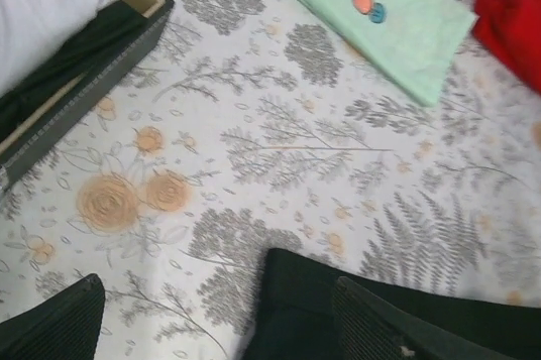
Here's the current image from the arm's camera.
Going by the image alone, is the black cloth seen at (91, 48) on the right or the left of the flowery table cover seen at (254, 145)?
Left
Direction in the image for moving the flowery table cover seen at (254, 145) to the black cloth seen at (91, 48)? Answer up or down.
Up
